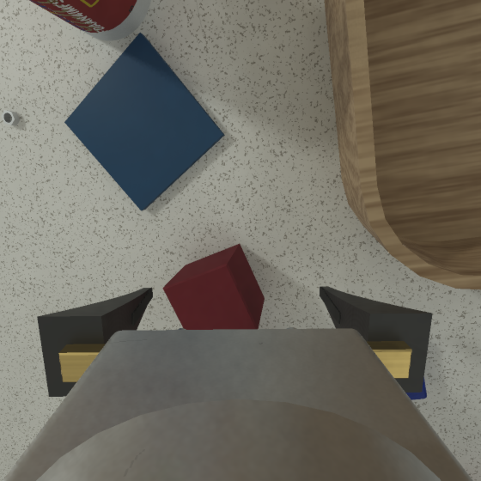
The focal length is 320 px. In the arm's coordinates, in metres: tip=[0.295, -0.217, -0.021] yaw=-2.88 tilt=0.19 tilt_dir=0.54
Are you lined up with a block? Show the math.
Block: pixel (216, 293)
Spot straight below the gripper: (254, 249)
Gap right in the picture ≈ -0.017 m
Gap up in the picture ≈ -0.015 m
Picture right, in the arm's axes = (cos(yaw), sin(yaw)) = (cos(-2.88), sin(-2.88)) = (-0.966, -0.259)
Picture up, in the arm's axes = (-sin(yaw), cos(yaw)) = (0.259, -0.966)
Move = gap right · picture right + gap up · picture up = -0.017 · (-0.966, -0.259) + (-0.015) · (0.259, -0.966) = (0.013, 0.019) m
Goal = tip + move = (0.295, -0.217) + (0.013, 0.019) = (0.308, -0.198) m
Length of the move = √(0.013² + 0.019²) = 0.023 m
Lined up (within 0.02 m)? 0.023 ≥ 0.02, so no
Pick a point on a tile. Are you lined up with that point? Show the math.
Tile: pixel (143, 124)
Spot straight below the gripper: (254, 249)
Gap right in the picture ≈ -0.076 m
Gap up in the picture ≈ 0.088 m
Picture right, in the arm's axes = (cos(yaw), sin(yaw)) = (cos(-2.88), sin(-2.88)) = (-0.966, -0.259)
Picture up, in the arm's axes = (-sin(yaw), cos(yaw)) = (0.259, -0.966)
Move = gap right · picture right + gap up · picture up = -0.076 · (-0.966, -0.259) + 0.088 · (0.259, -0.966) = (0.096, -0.065) m
Goal = tip + move = (0.295, -0.217) + (0.096, -0.065) = (0.391, -0.282) m
Length of the move = √(0.096² + (-0.065)²) = 0.116 m
Lined up (within 0.02 m)? 0.116 ≥ 0.02, so no
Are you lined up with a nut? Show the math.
Nut: pixel (7, 119)
Spot straight below the gripper: (254, 249)
Gap right in the picture ≈ -0.186 m
Gap up in the picture ≈ 0.093 m
Picture right, in the arm's axes = (cos(yaw), sin(yaw)) = (cos(-2.88), sin(-2.88)) = (-0.966, -0.259)
Picture up, in the arm's axes = (-sin(yaw), cos(yaw)) = (0.259, -0.966)
Move = gap right · picture right + gap up · picture up = -0.186 · (-0.966, -0.259) + 0.093 · (0.259, -0.966) = (0.204, -0.042) m
Goal = tip + move = (0.295, -0.217) + (0.204, -0.042) = (0.499, -0.259) m
Length of the move = √(0.204² + (-0.042)²) = 0.208 m
Lined up (within 0.02 m)? 0.208 ≥ 0.02, so no
